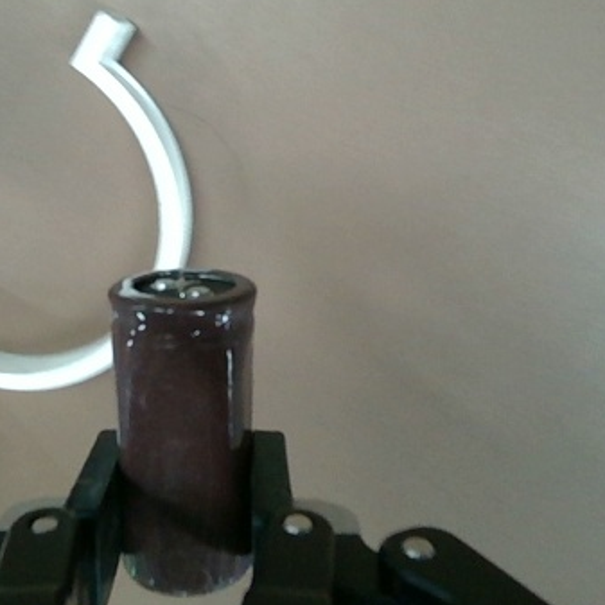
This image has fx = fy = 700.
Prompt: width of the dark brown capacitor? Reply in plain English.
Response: Somewhere near 2.6 centimeters.

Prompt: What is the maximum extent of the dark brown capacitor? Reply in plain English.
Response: Looks like 6.4 centimeters.

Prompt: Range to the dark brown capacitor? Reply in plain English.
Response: 12.7 centimeters.

